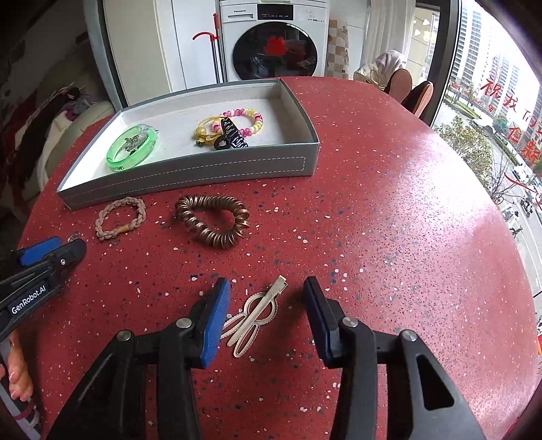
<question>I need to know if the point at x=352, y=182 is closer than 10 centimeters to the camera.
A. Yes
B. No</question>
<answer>B</answer>
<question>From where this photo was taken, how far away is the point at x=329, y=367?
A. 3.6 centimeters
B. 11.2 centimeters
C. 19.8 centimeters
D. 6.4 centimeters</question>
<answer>D</answer>
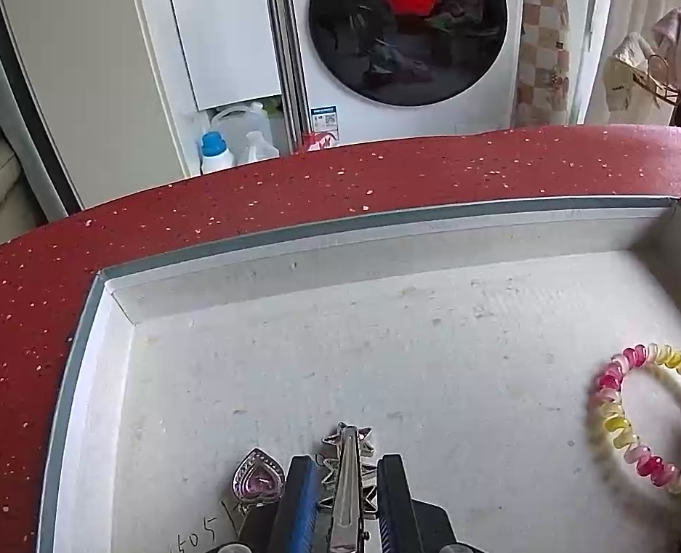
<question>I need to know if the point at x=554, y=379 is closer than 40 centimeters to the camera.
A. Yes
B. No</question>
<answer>A</answer>
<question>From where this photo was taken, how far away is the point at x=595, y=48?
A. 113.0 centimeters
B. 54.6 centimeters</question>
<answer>A</answer>
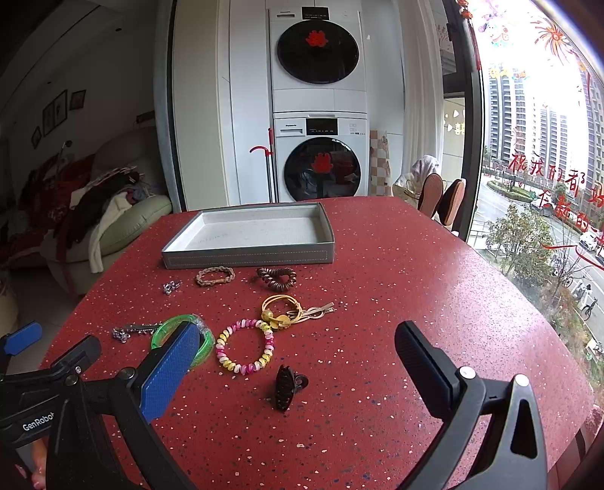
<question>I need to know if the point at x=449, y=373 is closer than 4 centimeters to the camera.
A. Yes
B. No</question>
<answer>B</answer>
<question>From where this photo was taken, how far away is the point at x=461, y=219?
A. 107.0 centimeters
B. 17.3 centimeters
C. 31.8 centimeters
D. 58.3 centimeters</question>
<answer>A</answer>
